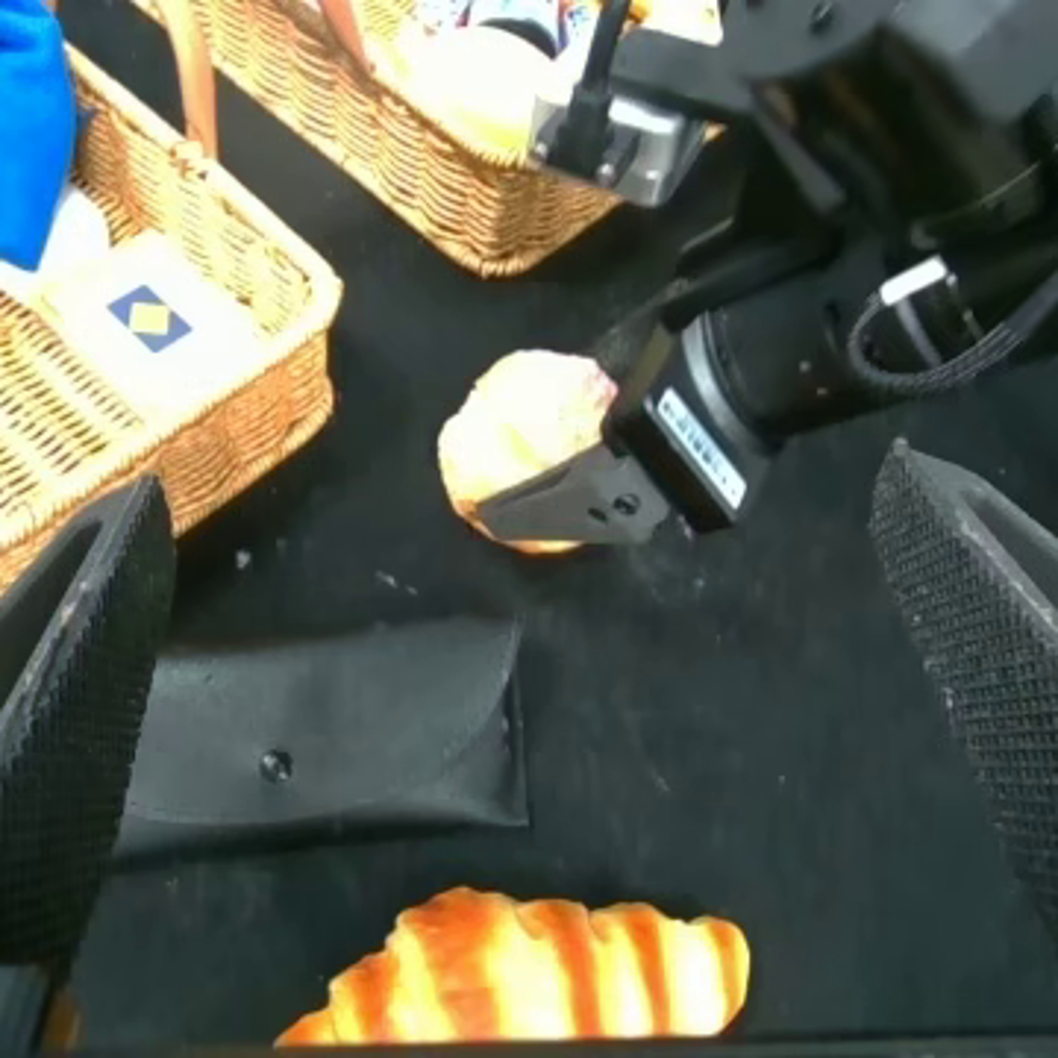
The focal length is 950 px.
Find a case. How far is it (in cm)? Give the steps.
Pixel: (307, 768)
Opposite edges: (308, 643), (324, 828)
Size in the image = √((324 - 308)² + (828 - 643)²) = 186 px
Actual size ≈ 5.8 cm
Depth = focal length · actual size / size in the image = 950 · 5.8 / 186 = 29.6 cm
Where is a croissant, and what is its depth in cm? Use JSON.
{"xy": [524, 971], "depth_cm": 25.9}
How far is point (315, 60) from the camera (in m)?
0.44
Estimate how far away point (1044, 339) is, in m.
0.22
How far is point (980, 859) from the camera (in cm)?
33.3
